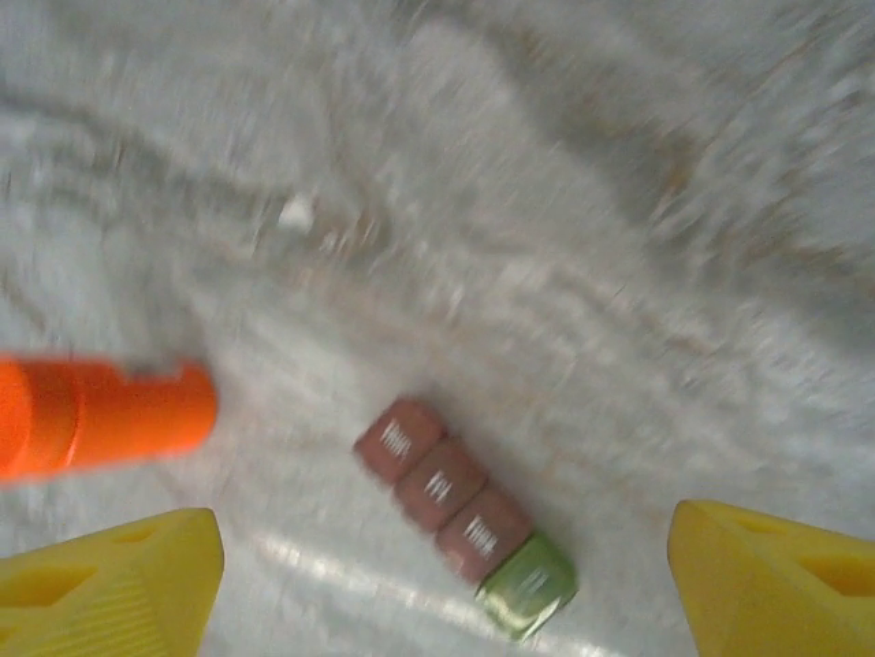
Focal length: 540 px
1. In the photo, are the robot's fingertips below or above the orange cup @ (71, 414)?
below
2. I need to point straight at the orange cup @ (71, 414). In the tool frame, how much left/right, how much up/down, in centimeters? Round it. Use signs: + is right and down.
[-15, 5]
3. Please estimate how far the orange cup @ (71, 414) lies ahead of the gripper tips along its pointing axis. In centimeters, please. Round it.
11
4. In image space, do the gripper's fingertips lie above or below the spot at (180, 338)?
below
